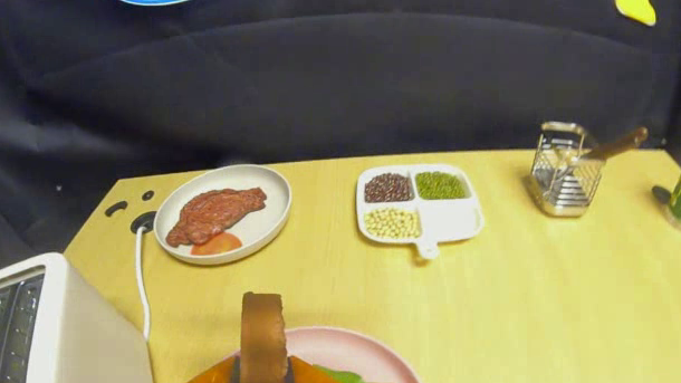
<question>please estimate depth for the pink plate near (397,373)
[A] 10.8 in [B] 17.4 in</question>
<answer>[A] 10.8 in</answer>
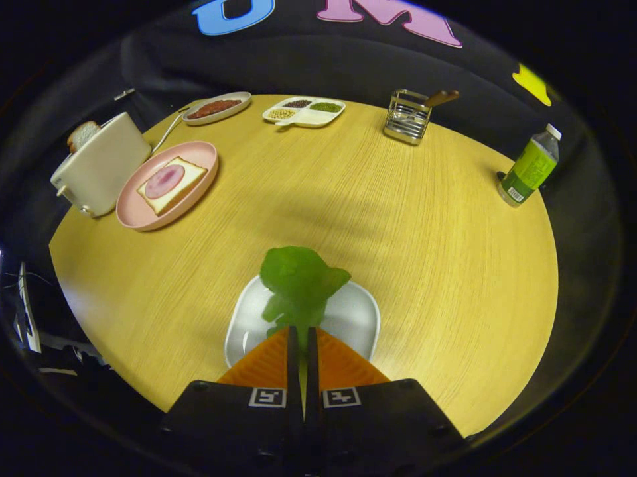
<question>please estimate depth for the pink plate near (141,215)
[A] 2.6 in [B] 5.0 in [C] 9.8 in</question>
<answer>[C] 9.8 in</answer>
